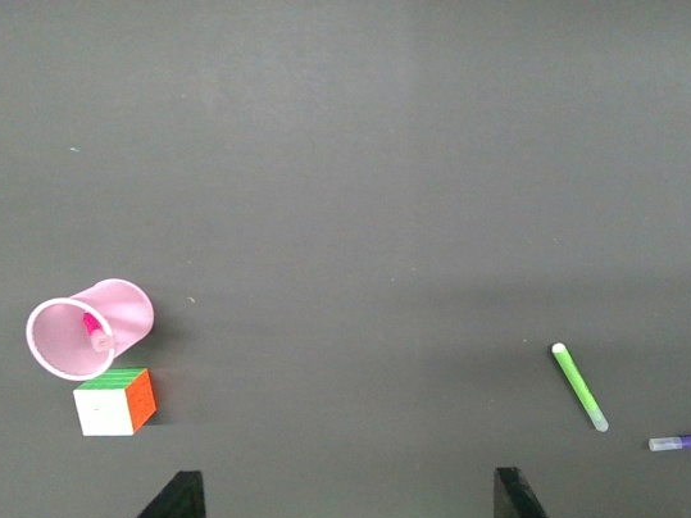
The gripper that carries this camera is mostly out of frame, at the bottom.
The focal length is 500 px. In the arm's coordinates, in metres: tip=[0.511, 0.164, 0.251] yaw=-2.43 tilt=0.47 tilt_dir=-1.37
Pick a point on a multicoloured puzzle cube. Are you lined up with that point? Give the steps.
Multicoloured puzzle cube: at (114, 403)
Spot straight below the gripper: (284, 486)
Offset right in the image ~ -0.175 m
Offset up in the image ~ 0.083 m
Image right, in the arm's axes = (cos(yaw), sin(yaw)) = (cos(-2.43), sin(-2.43)) = (-0.757, -0.653)
Image up, in the arm's axes = (-sin(yaw), cos(yaw)) = (0.653, -0.757)
Move = offset right * image right + offset up * image up = -0.175 * (-0.757, -0.653) + 0.083 * (0.653, -0.757) = (0.187, 0.051) m
Target = tip + move = (0.511, 0.164) + (0.187, 0.051) = (0.698, 0.215) m
Length of the move = sqrt(0.187**2 + 0.051**2) = 0.194 m
Lined up (within 0.02 m)? 0.194 >= 0.02, so no
